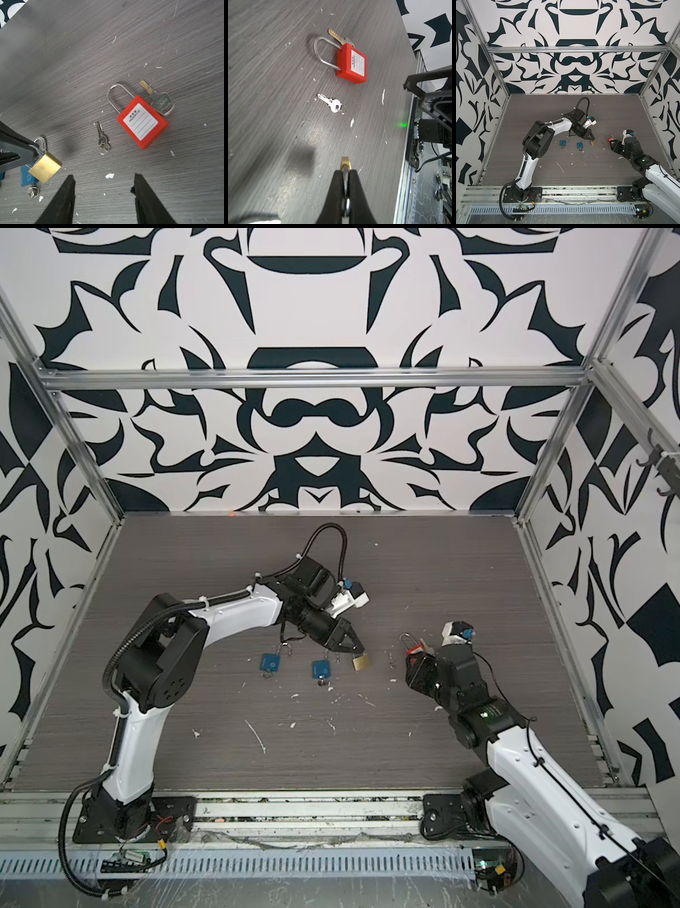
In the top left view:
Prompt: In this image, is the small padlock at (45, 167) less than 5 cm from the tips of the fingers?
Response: nope

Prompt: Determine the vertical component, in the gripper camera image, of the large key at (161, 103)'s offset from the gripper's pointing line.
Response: 1.4 cm up.

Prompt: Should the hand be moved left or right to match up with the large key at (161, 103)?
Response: Should be right.

